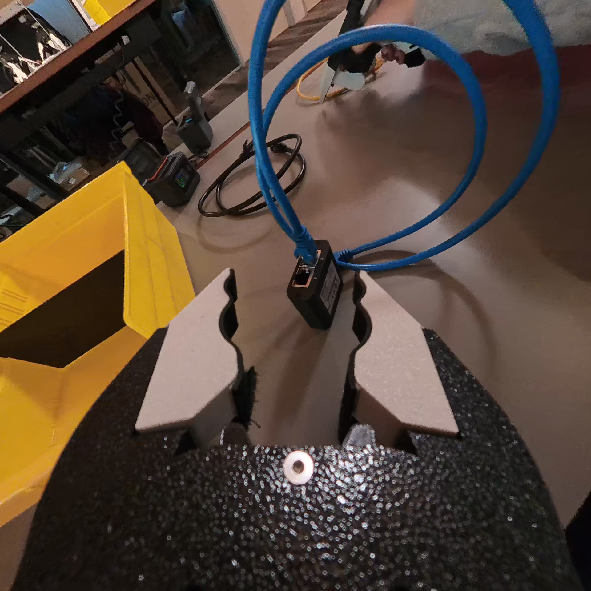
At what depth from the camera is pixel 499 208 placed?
151 millimetres

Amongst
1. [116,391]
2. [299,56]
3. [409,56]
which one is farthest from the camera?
[299,56]

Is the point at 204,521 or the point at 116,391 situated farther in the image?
the point at 116,391

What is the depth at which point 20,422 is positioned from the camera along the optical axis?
232 millimetres

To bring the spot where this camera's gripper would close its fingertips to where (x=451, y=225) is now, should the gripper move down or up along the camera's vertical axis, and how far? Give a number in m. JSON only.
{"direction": "up", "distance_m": 0.045}

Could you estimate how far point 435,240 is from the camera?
0.209m

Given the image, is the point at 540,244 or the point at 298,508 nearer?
the point at 298,508

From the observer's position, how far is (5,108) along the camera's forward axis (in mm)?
1028

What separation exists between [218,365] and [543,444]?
0.168 metres

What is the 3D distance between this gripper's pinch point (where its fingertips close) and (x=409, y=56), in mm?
379

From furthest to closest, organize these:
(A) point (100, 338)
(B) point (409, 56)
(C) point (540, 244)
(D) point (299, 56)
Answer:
1. (D) point (299, 56)
2. (B) point (409, 56)
3. (A) point (100, 338)
4. (C) point (540, 244)

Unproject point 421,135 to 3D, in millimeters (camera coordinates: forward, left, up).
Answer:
(284, -145, 184)

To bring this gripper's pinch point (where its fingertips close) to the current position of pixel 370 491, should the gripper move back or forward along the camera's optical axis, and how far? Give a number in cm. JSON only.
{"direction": "back", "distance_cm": 10.6}

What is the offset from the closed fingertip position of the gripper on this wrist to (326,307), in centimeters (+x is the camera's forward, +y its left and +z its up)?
(3.5, -2.3, -2.5)

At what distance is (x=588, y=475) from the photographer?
0.382 ft

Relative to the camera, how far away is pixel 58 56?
1.048m

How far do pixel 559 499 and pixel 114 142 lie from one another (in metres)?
1.865

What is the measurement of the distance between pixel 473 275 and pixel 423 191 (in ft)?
0.342

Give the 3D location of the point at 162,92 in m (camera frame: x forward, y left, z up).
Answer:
(3.078, 1.656, 2.524)

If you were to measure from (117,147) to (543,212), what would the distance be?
1.770 metres

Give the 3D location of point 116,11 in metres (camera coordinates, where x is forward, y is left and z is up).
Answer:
(1.277, 0.922, 1.463)

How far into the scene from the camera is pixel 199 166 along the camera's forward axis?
0.473m

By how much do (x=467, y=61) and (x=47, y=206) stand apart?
4.172 m

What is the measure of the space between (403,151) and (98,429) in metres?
0.342

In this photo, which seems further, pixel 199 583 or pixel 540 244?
pixel 540 244

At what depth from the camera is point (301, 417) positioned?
0.579ft

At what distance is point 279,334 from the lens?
21.9 centimetres
